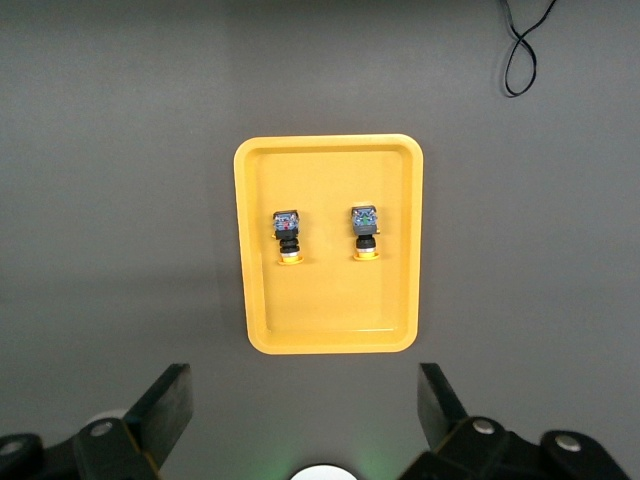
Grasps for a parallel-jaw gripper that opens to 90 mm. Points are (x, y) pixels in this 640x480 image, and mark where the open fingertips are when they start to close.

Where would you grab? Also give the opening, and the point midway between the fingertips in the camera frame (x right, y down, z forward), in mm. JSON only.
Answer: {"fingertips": [[271, 238], [306, 234]], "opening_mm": 53, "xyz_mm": [-51, -8, 585]}

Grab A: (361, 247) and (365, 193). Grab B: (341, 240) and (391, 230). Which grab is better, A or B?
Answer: B

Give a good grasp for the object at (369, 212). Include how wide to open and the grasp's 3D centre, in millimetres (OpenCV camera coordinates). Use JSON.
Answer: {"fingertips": [[347, 233], [384, 229]], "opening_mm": 56, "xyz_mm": [64, -16, 582]}

